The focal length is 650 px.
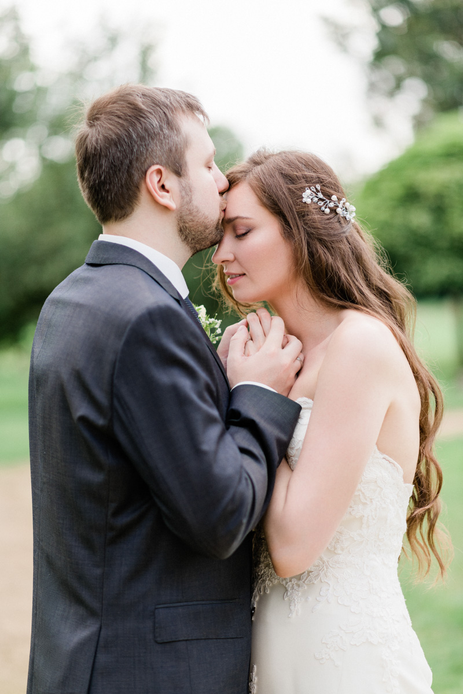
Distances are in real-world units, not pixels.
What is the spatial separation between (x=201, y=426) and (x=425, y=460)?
1490mm

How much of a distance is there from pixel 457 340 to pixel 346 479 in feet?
67.8

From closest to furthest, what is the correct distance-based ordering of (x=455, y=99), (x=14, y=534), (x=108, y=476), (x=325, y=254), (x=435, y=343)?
(x=108, y=476) < (x=325, y=254) < (x=14, y=534) < (x=455, y=99) < (x=435, y=343)

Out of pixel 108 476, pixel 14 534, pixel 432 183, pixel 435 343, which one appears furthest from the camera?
pixel 435 343

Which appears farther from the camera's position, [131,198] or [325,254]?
[325,254]

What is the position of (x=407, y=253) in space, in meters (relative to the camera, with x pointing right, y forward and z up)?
(5.22, 19.22, 2.77)

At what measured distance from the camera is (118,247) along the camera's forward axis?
2012 millimetres

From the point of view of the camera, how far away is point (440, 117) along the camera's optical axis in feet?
89.9

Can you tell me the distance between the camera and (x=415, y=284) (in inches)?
768

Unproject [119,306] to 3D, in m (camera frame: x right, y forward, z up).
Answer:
(-0.31, 1.78, 0.11)

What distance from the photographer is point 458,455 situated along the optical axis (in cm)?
1196

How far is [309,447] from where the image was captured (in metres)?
2.12

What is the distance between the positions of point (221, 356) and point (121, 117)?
39.1 inches

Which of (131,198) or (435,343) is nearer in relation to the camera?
(131,198)

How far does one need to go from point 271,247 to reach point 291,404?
0.80 metres

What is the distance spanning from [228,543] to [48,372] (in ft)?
2.34

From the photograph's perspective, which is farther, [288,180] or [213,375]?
[288,180]

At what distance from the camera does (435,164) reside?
60.5 ft

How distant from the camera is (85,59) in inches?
903

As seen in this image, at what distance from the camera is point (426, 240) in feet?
61.8

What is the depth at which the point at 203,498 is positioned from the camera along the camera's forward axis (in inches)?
65.6

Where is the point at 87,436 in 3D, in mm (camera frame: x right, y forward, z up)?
(-400, 1806, -249)

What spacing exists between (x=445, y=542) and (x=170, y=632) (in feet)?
5.73
